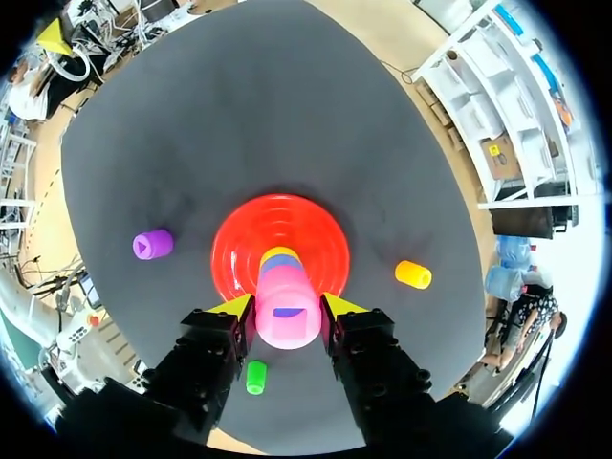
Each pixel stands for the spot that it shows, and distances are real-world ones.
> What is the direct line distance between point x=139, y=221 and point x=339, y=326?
Straight line: 29.3 cm.
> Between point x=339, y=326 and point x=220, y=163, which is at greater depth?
Point x=220, y=163 sits farther back.
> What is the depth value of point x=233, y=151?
Around 24.4 cm.
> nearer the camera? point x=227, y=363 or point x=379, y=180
It's point x=227, y=363.
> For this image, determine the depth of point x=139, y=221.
It's roughly 23.2 cm from the lens.
